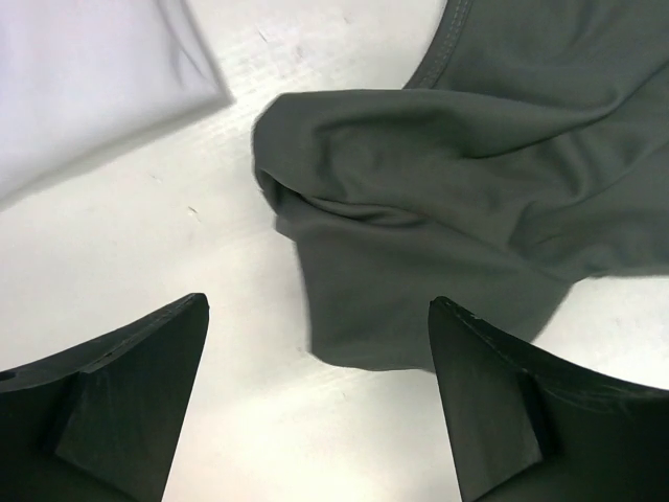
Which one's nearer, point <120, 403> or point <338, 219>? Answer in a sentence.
Point <120, 403> is nearer the lens.
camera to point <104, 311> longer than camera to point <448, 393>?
Yes.
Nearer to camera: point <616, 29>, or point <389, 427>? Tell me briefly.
Looks like point <616, 29>.
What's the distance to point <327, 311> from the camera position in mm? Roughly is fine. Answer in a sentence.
The camera is 240 millimeters from point <327, 311>.
